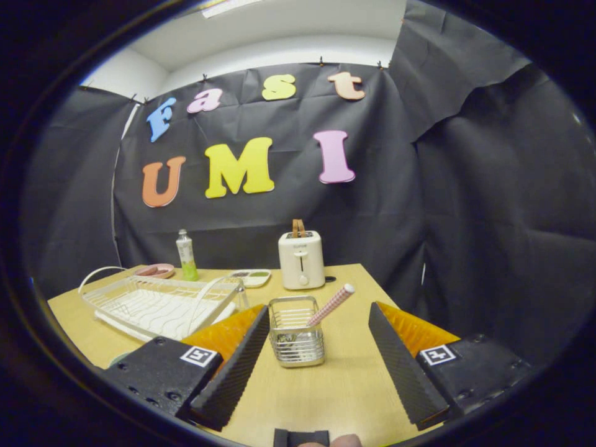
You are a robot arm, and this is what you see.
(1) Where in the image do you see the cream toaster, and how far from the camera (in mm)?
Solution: (301, 259), 539 mm
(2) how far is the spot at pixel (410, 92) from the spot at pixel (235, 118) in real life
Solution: About 886 mm.
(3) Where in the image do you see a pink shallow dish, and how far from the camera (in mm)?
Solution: (154, 270), 718 mm
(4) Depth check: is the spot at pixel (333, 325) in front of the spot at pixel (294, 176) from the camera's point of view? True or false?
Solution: True.
